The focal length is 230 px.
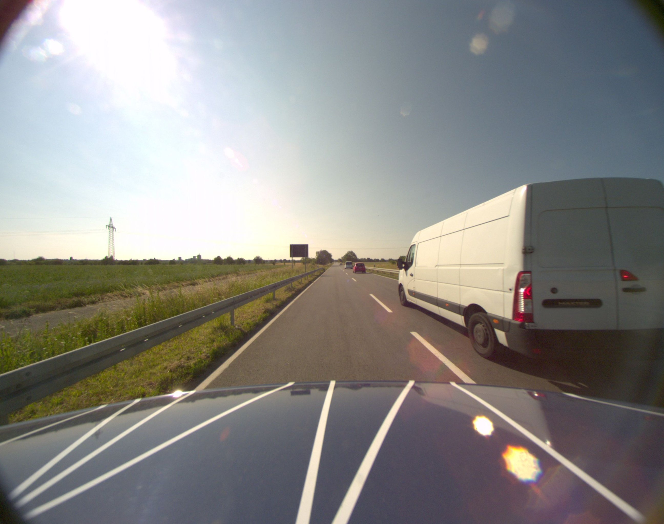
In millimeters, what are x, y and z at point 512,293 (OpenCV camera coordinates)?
(2161, 354, 2811)

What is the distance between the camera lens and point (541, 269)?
2464 millimetres

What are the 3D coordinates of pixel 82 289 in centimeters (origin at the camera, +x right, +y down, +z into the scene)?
(-1144, 113, 1065)

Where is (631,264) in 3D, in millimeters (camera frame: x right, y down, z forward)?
(2196, -1, 1719)

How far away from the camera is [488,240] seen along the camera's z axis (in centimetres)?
339

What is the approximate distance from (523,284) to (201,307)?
28.6ft

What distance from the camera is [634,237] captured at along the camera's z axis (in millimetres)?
1720

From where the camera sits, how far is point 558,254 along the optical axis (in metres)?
2.28

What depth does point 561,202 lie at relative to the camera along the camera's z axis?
7.65ft

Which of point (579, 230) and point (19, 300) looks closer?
point (579, 230)

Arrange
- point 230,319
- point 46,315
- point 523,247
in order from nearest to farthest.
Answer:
point 523,247 → point 230,319 → point 46,315

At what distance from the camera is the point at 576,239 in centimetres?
215

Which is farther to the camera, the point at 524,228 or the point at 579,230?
the point at 524,228

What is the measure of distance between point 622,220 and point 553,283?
2.44 ft

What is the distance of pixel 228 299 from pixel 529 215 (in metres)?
9.92

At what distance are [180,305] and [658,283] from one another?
328 inches

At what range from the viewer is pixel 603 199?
1.96 meters

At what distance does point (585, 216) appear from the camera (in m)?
2.08

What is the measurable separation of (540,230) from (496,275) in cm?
81

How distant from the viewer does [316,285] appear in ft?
56.4

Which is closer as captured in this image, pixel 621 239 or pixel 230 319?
pixel 621 239

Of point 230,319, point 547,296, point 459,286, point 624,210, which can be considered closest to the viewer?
point 624,210

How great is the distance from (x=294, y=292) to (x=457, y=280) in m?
9.53
